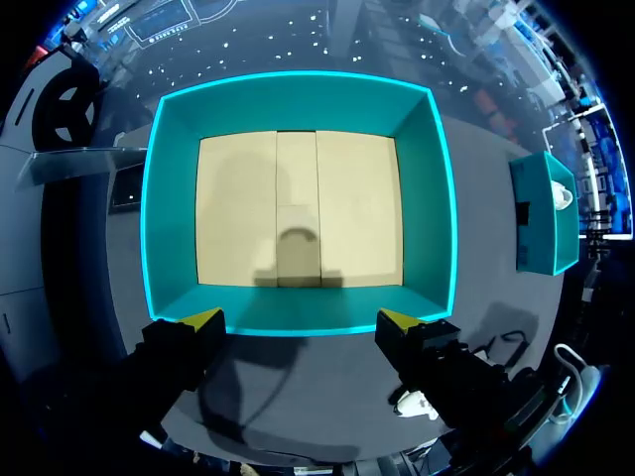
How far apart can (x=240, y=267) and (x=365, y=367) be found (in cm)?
30.2

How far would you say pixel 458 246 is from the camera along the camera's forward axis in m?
0.347

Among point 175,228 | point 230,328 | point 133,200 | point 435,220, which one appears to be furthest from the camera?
point 133,200

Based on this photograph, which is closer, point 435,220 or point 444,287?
point 444,287

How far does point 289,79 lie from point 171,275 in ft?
0.987

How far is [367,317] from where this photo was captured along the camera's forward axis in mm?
219

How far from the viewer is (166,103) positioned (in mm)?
193

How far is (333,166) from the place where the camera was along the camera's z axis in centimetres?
33.0

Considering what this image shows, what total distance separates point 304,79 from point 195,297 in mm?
330

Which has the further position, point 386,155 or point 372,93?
point 386,155

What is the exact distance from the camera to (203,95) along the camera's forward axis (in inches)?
8.08

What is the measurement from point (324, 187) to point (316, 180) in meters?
0.018

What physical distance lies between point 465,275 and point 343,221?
294 millimetres

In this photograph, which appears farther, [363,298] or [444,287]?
[363,298]

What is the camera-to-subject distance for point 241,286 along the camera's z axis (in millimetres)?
330

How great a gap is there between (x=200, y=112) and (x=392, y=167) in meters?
0.326

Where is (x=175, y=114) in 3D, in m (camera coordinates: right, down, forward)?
(-0.200, -0.181, 0.222)

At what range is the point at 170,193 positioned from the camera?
245mm

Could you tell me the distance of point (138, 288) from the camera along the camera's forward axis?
324 millimetres

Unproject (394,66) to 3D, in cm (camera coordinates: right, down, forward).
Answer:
(19.2, -39.0, 33.3)

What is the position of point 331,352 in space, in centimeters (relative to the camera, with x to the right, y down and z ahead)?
(3.9, 20.9, 34.1)

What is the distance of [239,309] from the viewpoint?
23.8 centimetres

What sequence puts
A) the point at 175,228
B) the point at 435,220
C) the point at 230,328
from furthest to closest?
the point at 175,228, the point at 435,220, the point at 230,328
